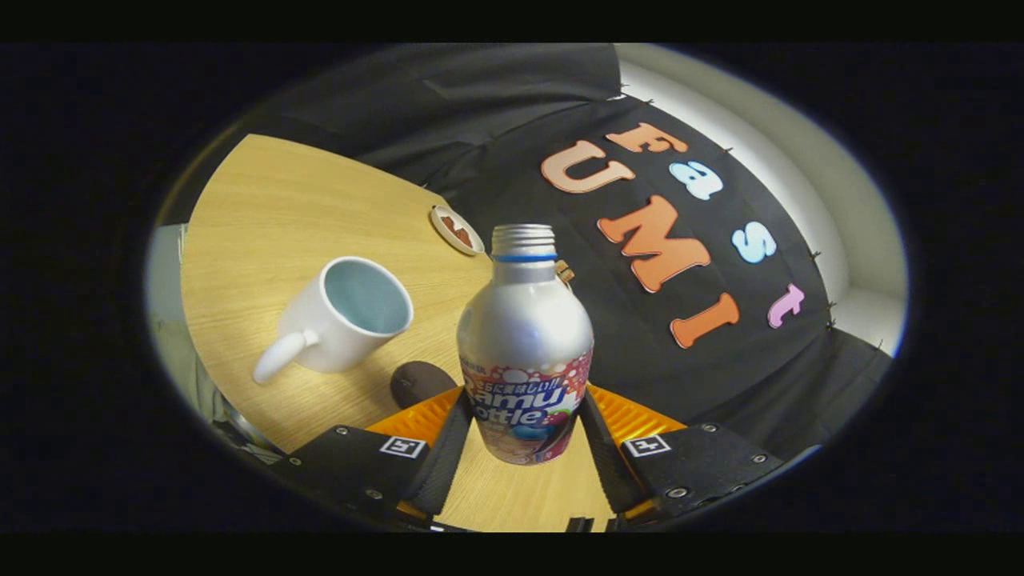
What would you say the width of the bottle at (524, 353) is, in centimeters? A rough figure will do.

6 cm

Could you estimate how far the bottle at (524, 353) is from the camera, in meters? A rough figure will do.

0.10 m

